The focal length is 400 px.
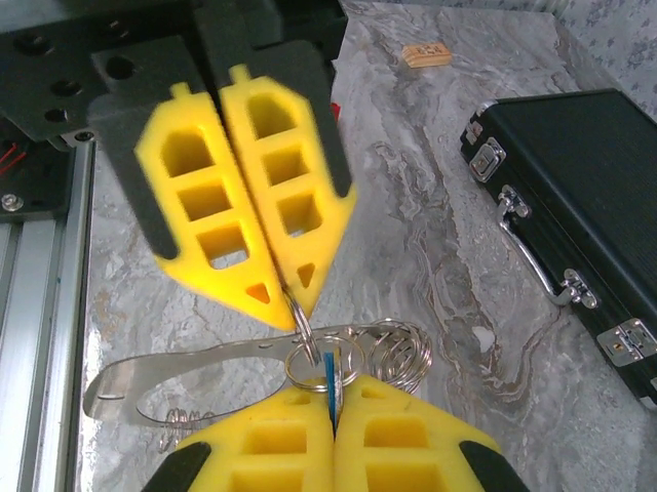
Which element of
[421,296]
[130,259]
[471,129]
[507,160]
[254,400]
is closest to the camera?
[254,400]

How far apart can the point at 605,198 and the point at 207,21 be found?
0.36 metres

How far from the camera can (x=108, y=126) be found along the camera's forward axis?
0.09 meters

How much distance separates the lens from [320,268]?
10.4cm

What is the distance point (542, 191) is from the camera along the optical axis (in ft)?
1.13

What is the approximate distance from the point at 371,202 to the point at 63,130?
0.29 metres

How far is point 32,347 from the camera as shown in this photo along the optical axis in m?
0.26

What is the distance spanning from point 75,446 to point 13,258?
5.81 inches

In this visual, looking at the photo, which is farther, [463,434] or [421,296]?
[421,296]

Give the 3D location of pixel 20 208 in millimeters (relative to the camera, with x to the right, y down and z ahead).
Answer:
(-237, -29, 304)

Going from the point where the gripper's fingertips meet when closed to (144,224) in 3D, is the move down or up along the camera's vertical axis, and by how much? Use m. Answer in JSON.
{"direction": "up", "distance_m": 0.040}

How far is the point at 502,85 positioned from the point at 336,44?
486 millimetres

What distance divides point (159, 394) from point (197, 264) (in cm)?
20.5

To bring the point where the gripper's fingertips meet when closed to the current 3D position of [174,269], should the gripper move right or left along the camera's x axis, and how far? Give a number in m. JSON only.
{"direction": "left", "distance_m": 0.037}

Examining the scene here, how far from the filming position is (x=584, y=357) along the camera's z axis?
1.079 ft

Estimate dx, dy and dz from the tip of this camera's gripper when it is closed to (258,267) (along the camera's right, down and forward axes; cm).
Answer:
(-1.8, -3.0, 0.4)

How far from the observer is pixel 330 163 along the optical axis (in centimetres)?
10.1

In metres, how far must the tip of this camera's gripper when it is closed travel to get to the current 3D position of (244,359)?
0.20

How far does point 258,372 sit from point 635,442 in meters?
0.28

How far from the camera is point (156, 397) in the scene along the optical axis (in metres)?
0.26

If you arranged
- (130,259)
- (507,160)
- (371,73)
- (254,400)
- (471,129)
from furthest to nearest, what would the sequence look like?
(371,73), (471,129), (507,160), (130,259), (254,400)

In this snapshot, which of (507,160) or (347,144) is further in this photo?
(347,144)

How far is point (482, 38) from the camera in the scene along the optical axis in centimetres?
59.9

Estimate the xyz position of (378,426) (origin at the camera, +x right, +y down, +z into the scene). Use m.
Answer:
(0.009, 0.032, 0.072)

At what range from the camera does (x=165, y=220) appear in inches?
3.56

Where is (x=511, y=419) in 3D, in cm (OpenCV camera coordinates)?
(13.3, 12.7, 29.0)

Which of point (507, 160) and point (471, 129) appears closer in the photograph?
point (507, 160)
